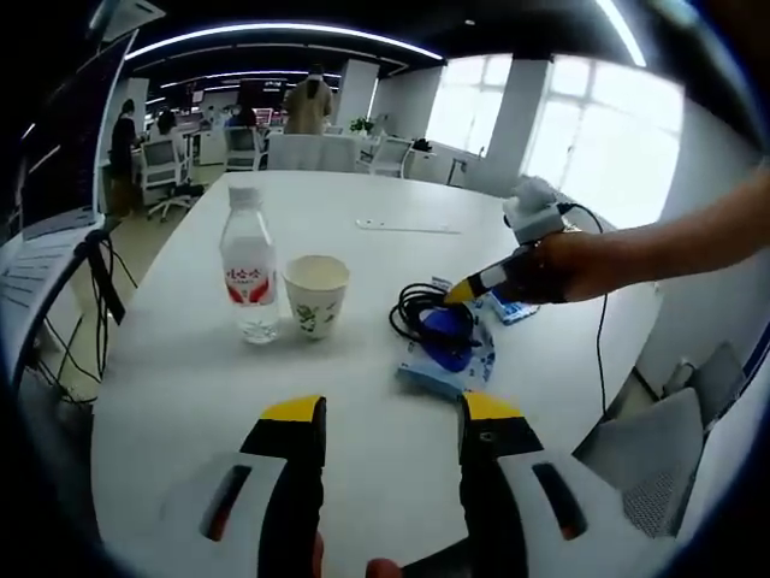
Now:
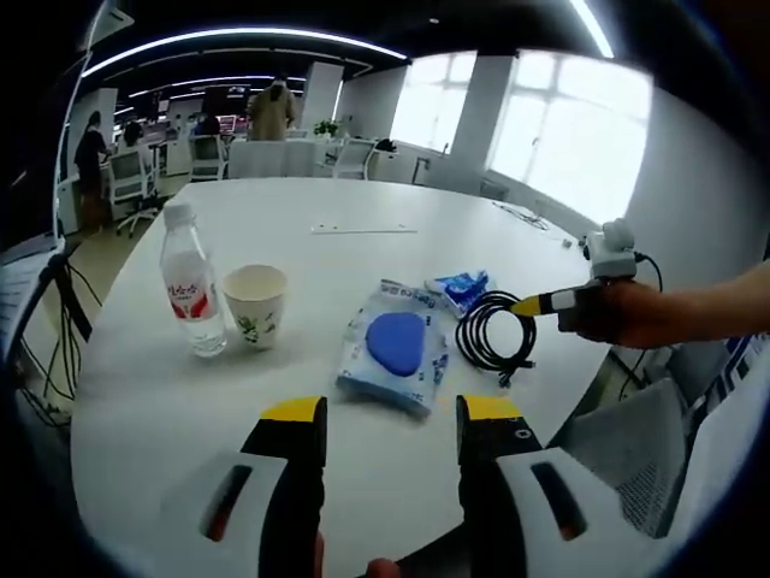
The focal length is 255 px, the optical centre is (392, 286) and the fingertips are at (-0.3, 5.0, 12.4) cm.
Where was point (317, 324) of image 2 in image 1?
[371, 317]
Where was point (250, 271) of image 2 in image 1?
[311, 261]
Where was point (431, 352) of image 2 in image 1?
[479, 349]
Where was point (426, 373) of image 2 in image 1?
[476, 370]
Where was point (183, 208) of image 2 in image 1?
[247, 191]
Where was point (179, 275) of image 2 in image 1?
[241, 258]
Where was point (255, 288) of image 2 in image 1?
[318, 277]
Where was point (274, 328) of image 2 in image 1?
[333, 318]
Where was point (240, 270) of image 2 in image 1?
[299, 259]
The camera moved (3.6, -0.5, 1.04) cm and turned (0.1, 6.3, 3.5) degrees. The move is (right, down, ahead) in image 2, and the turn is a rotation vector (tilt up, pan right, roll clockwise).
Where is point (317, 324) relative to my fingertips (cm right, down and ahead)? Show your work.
In image 1: (371, 317)
Lens distortion: too large to triangulate
Depth by eye ~ 32.2 cm
Right of the camera ~ -9.9 cm
Down from the camera ~ 4.9 cm
Offset = (right, down, depth) - fingertips = (-9.9, 4.9, 32.2) - (-0.3, 5.0, 12.4) = (-9.6, -0.1, 19.8) cm
Between the fingers? no
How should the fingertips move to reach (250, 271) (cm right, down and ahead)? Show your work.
In image 1: (311, 261)
Lens distortion: too large to triangulate
Depth by eye ~ 25.5 cm
Right of the camera ~ -16.0 cm
Down from the camera ~ -1.7 cm
Offset = (right, down, depth) - fingertips = (-16.0, -1.7, 25.5) - (-0.3, 5.0, 12.4) = (-15.7, -6.7, 13.1) cm
Between the fingers? no
